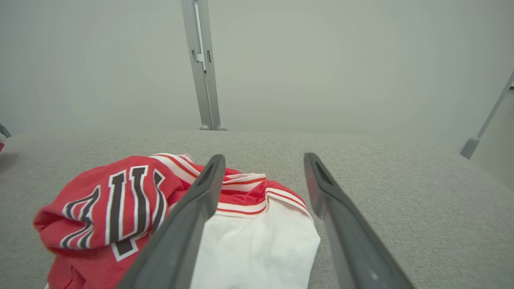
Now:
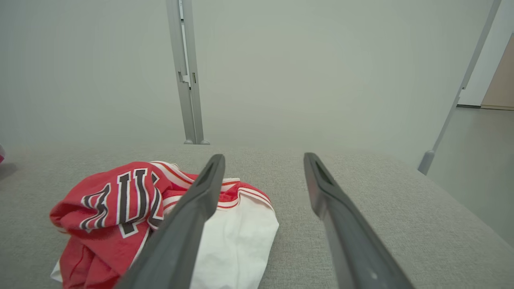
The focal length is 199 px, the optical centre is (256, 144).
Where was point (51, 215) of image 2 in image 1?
[35, 223]
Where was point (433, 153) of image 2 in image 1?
[477, 140]
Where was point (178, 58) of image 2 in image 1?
[191, 35]
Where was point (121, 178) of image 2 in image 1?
[114, 179]
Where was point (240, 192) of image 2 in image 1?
[268, 195]
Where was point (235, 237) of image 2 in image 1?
[265, 258]
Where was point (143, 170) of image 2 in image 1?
[142, 168]
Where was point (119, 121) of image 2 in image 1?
[133, 106]
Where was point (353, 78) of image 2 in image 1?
[391, 52]
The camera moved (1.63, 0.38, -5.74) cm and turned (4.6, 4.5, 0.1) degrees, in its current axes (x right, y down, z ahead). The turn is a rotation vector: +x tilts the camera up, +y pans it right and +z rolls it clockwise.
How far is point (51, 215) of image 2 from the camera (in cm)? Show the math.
Match in image 1: (35, 223)
Lens distortion: too large to triangulate
Depth ≈ 18.3 cm
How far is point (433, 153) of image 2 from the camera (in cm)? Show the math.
Match in image 1: (477, 140)
Lens distortion: too large to triangulate
Depth ≈ 79.8 cm
